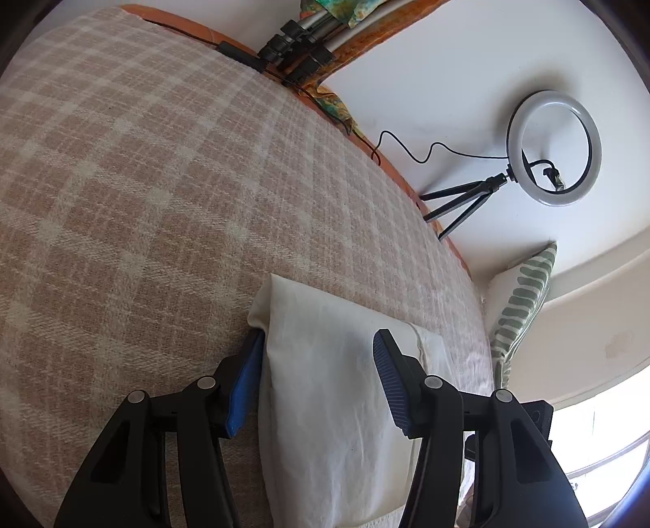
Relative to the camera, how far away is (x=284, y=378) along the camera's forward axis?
0.096 metres

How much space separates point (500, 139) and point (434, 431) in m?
0.517

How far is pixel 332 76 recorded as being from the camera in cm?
28.1

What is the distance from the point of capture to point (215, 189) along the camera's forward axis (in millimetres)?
128

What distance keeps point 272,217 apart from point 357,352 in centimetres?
9.6

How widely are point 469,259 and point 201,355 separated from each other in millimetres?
884

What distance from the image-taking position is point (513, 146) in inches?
12.02

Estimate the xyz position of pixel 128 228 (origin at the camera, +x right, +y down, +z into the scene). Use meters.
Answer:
(-0.085, -0.018, 0.086)

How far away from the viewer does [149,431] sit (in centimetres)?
4.9

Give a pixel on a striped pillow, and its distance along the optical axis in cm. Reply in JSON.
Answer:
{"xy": [524, 293], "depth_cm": 67.8}

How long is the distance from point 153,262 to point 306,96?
11.29 inches

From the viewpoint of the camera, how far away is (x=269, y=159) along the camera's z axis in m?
0.170

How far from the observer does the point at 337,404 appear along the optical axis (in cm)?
10.9

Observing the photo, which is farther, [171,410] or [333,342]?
[333,342]

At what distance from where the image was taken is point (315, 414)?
98 mm

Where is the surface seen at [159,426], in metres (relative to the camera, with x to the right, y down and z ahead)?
(-0.052, 0.051, 0.057)

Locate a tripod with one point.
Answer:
(553,142)

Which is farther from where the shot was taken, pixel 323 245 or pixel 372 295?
pixel 372 295

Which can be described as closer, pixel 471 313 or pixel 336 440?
pixel 336 440
